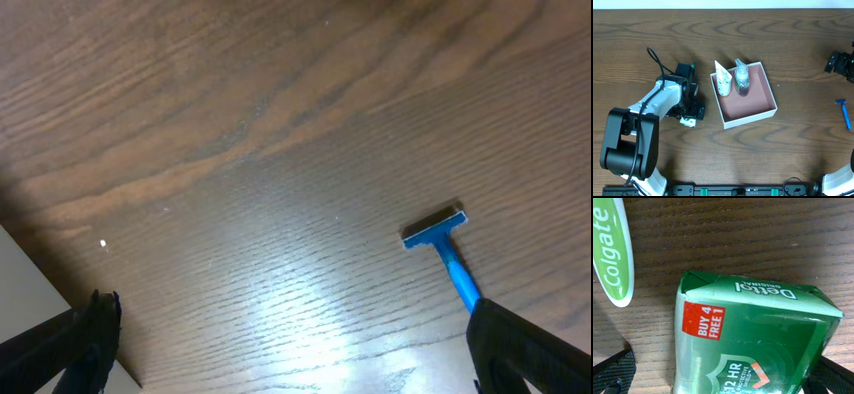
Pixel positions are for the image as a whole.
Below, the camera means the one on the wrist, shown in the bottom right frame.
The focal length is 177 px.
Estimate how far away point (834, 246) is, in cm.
7.0
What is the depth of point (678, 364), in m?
0.06
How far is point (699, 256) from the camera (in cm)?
7.0
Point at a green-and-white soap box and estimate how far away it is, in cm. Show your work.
Position in the image: (755, 340)
Opposite edges: (675, 332), (830, 338)
Span in pixels = √((830 − 675)² + (338 − 332)²) = 155 px
Physical span ≈ 5.2 cm
Depth = focal length × physical span ÷ span in pixels = 177 × 5.2 ÷ 155 = 5.9 cm
